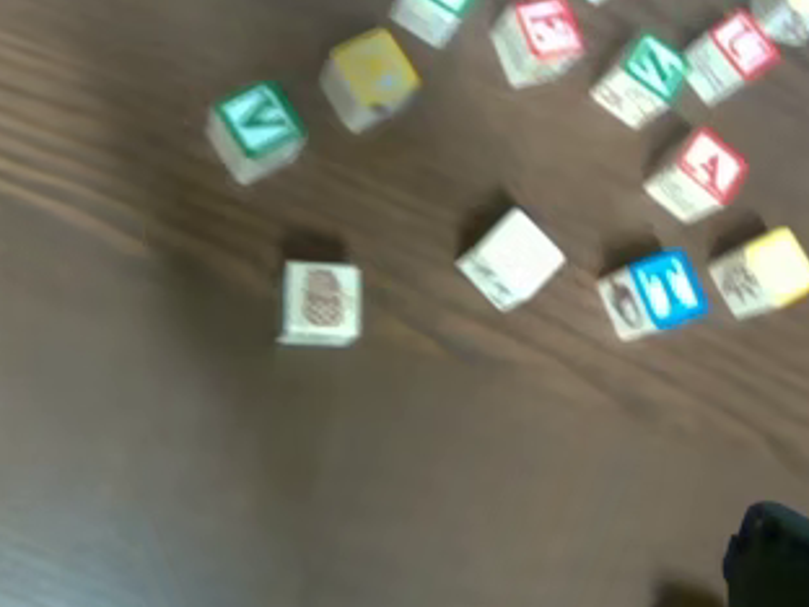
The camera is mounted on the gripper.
estimated width of the pale cube near 512,260 ... 3.7cm.
range to the yellow-topped cube near 369,79 ... 38.3cm.
the yellow-topped cube near 369,79 - width ... 3.9cm.
dist the pale cube near 512,260 to the yellow-topped cube near 369,79 ... 10.4cm.
the pale cube near 512,260 observed depth ... 37.2cm.
